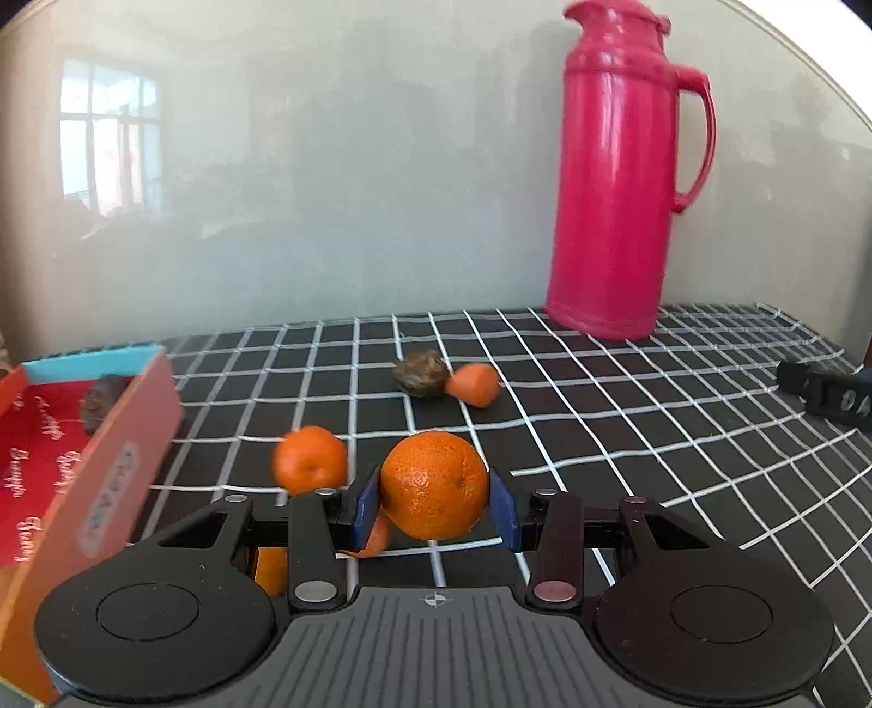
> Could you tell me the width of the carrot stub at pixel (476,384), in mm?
36mm
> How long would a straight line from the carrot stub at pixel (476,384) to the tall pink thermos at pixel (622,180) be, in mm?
256mm
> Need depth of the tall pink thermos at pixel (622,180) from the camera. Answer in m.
0.335m
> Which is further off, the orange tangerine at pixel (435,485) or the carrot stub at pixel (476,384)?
the carrot stub
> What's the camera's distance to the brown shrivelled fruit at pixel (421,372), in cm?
29.3cm
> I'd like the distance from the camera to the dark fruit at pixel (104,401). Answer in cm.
21.9cm
